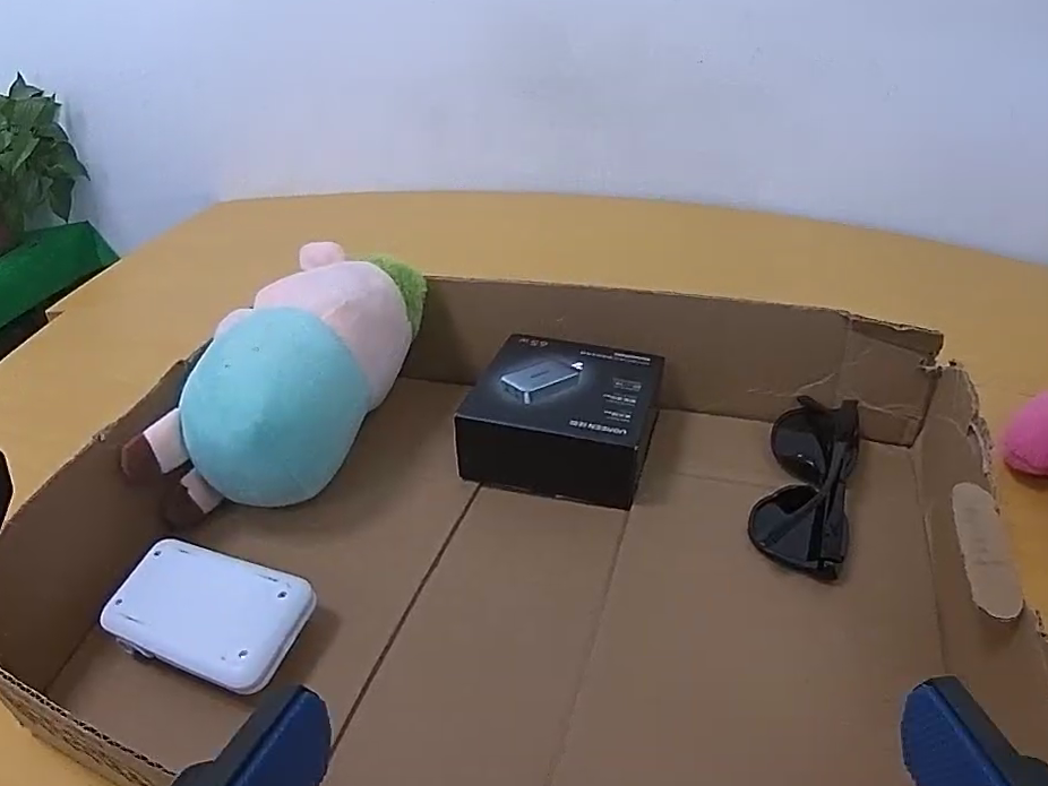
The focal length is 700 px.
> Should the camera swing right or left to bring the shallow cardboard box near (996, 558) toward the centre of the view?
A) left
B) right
B
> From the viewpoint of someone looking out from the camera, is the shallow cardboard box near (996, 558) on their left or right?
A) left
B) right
B
